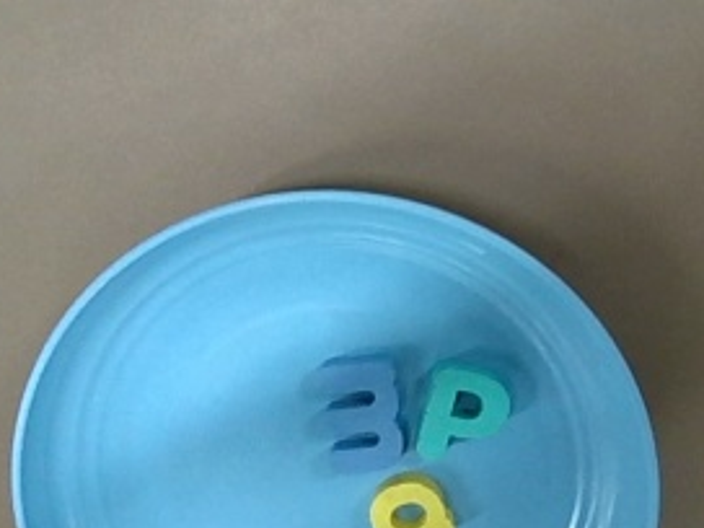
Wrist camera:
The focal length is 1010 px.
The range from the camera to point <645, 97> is 0.29 m.
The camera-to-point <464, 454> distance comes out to 0.32 m.
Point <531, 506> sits 0.32 m from the camera.
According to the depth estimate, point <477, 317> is 0.30 m from the camera.
